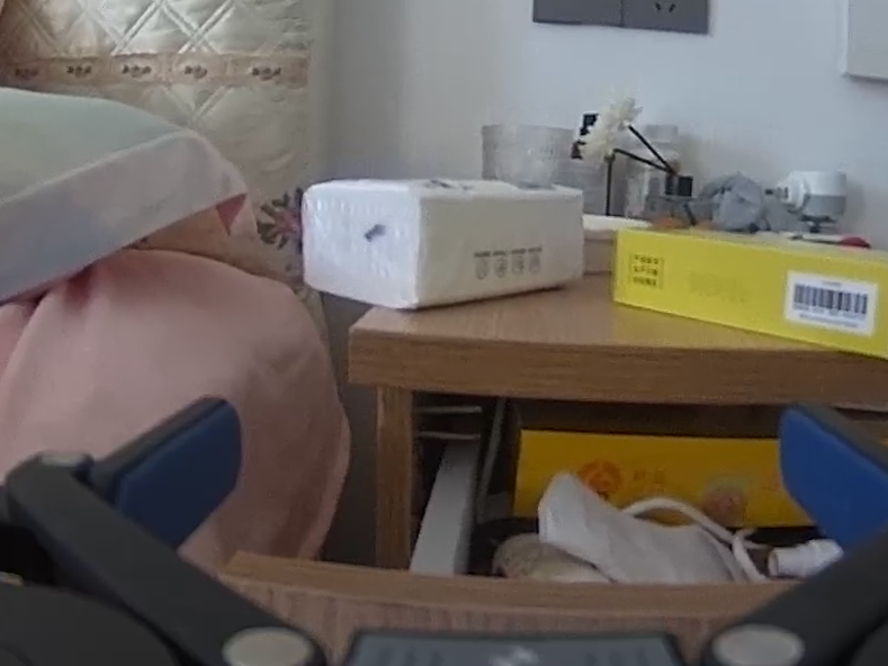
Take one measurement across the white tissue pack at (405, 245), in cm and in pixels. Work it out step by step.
Physical span ≈ 15.6 cm
Endpoints: (302, 245), (583, 245)
Span in the image = 583 - 302 = 281 px
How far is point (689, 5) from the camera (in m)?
0.777
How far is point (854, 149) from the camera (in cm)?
79.3
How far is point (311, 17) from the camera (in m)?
0.671
